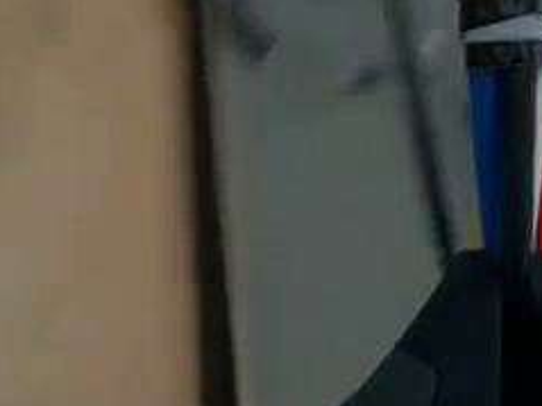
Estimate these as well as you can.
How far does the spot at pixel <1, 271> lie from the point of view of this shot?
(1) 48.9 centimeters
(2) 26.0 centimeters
1
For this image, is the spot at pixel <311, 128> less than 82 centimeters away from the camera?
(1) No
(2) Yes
1
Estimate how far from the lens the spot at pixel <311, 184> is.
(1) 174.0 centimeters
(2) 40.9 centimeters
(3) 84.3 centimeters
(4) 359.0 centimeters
1
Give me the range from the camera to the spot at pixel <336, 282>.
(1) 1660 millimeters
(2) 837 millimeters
1
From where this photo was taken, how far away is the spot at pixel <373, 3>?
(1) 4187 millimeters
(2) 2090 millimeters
2
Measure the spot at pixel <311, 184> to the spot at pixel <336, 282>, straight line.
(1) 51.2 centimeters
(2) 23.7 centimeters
2
